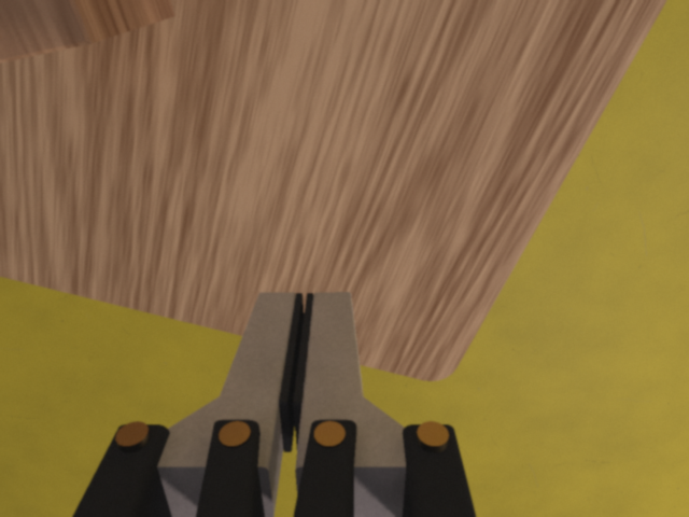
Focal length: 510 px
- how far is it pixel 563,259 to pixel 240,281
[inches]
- 5.9 inches
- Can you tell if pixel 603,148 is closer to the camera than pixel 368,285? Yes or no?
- yes
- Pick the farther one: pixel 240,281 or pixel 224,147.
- pixel 240,281
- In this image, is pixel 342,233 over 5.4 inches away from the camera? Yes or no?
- yes
